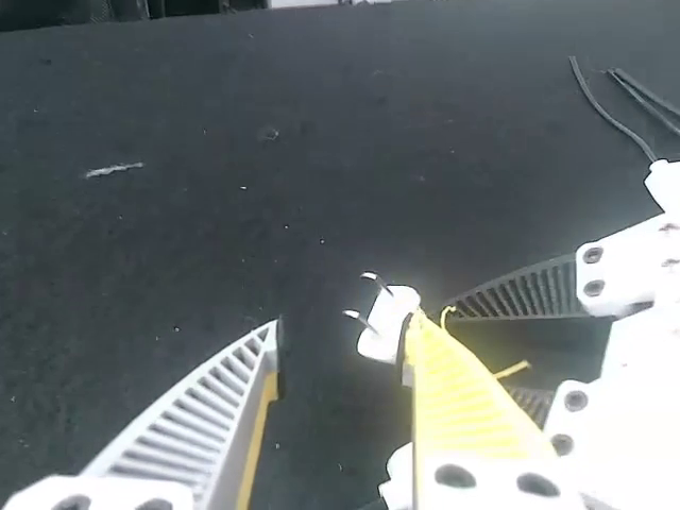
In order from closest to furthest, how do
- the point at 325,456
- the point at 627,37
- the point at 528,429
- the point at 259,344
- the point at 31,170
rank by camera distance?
1. the point at 528,429
2. the point at 259,344
3. the point at 325,456
4. the point at 31,170
5. the point at 627,37

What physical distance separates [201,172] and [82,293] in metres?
0.103

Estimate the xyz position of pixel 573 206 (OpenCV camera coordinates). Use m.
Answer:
(0.162, -0.027, 0.322)

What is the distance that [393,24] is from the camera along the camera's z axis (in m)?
0.441

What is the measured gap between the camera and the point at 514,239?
29.9 centimetres

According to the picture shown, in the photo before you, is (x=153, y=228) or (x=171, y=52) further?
(x=171, y=52)

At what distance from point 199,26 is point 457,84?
0.728 feet

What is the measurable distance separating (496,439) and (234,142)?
0.925 ft

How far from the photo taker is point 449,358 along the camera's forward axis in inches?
4.02

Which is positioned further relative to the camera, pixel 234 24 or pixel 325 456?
pixel 234 24

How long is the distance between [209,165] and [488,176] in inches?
7.35

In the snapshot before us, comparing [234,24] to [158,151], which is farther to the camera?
[234,24]

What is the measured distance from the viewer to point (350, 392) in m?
0.229

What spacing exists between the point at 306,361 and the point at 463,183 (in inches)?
6.58

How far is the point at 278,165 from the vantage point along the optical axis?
12.53 inches

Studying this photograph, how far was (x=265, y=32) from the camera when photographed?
1.361 ft

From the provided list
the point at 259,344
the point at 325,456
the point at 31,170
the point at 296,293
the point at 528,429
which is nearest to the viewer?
the point at 528,429

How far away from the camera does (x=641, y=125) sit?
382 millimetres

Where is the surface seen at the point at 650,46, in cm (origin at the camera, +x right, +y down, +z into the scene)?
(31.0, -19.3, 46.2)

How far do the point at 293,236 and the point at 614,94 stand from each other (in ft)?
1.027

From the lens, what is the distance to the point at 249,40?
40.4cm

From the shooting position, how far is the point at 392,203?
307mm

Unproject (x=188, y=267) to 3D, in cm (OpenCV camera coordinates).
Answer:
(-7.6, 1.1, 26.2)
